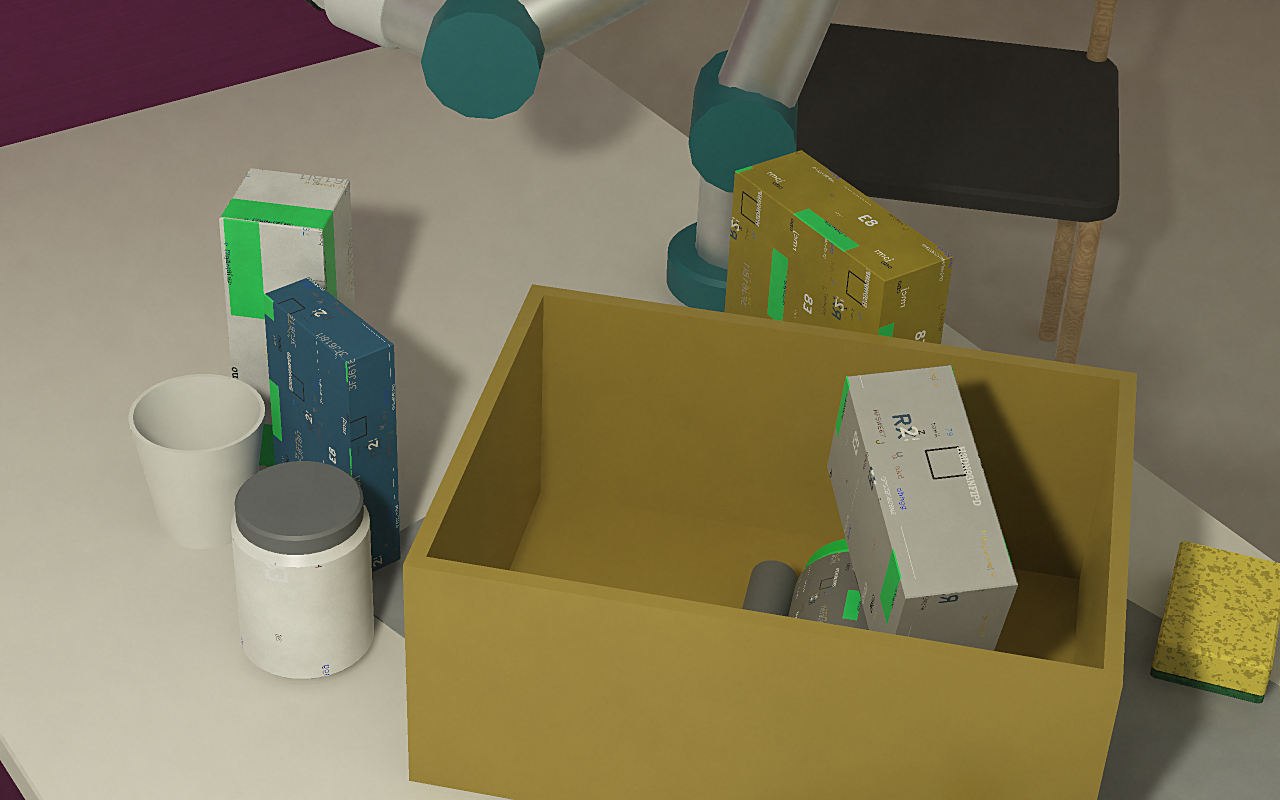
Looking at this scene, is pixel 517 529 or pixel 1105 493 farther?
pixel 517 529

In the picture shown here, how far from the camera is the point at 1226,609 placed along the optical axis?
1.464 m

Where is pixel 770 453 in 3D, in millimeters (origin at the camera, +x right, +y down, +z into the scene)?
(89, 36, 1520)

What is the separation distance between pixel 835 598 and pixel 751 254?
31.1 cm

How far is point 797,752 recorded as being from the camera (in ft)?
4.179

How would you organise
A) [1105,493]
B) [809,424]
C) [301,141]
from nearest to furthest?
1. [1105,493]
2. [809,424]
3. [301,141]

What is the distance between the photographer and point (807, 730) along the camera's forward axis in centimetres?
126.2

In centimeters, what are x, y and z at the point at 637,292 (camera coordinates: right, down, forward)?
(-0.2, -8.7, 180.4)

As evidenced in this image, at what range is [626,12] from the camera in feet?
5.148

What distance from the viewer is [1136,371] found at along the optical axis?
10.652 feet

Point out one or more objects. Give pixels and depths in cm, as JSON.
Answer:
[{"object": "sponge", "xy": [1219, 623], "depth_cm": 145.2}, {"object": "jar", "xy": [303, 569], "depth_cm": 136.3}]

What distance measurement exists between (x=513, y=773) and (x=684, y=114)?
2.594 metres

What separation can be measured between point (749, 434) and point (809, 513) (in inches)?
2.95

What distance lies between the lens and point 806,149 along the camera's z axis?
9.198 ft

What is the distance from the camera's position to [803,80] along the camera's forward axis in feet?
5.552

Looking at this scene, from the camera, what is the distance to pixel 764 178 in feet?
5.131

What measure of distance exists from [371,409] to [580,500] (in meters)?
0.205

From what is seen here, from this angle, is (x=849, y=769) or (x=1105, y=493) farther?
(x=1105, y=493)
